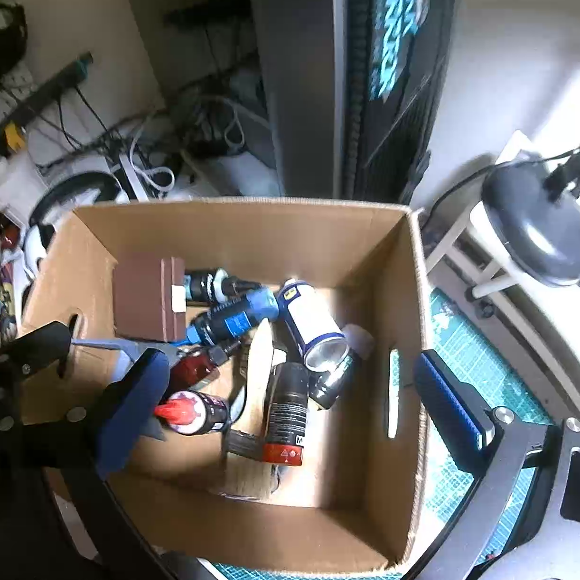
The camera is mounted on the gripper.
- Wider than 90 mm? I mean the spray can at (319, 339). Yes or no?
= no
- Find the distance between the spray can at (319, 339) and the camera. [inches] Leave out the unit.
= 9.5
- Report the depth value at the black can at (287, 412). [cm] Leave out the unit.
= 22.2
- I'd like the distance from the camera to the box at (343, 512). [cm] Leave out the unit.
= 21.4
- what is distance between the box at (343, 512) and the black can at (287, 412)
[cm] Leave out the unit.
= 13.7
